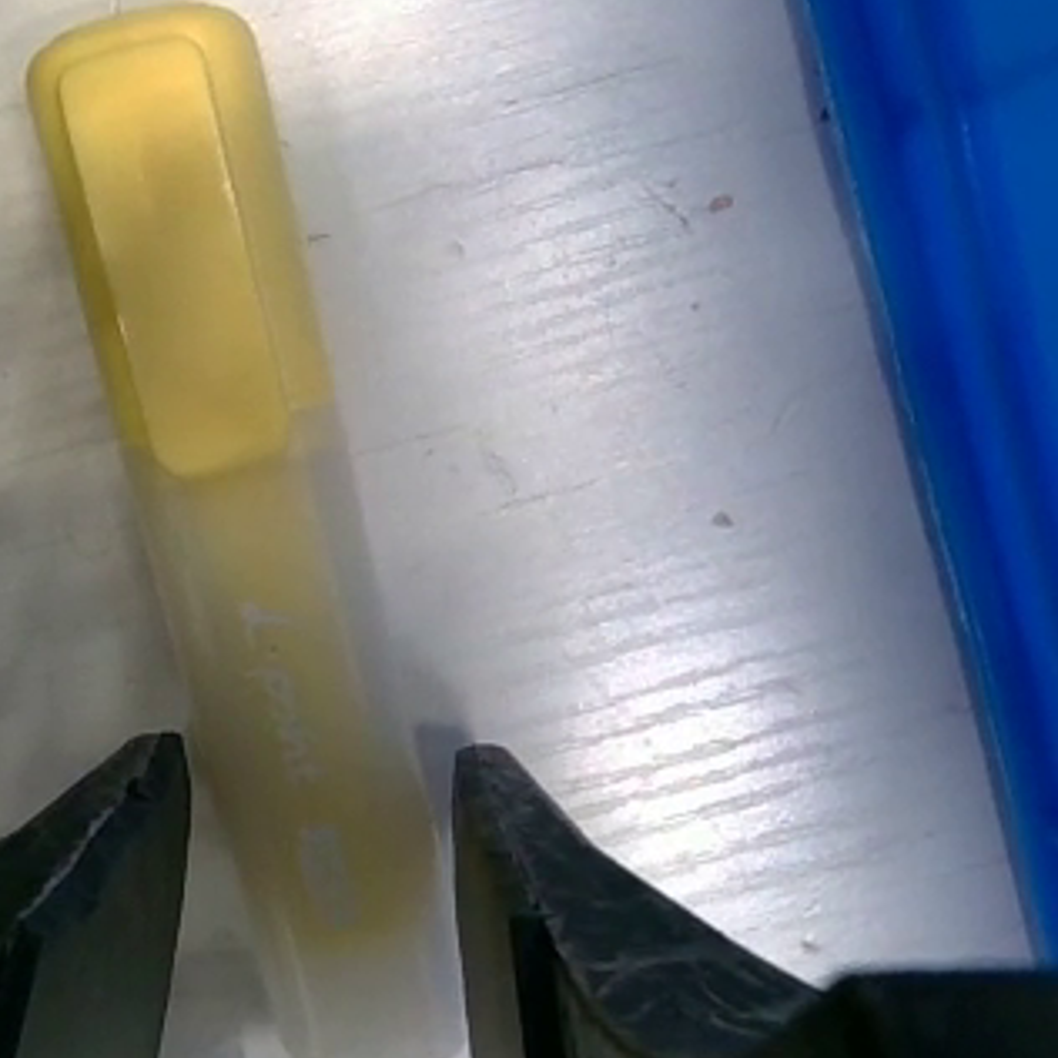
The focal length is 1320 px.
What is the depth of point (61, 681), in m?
0.15
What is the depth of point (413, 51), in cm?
13.8
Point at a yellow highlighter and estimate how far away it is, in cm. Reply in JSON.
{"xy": [145, 98], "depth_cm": 12.4}
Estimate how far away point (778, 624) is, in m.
0.15
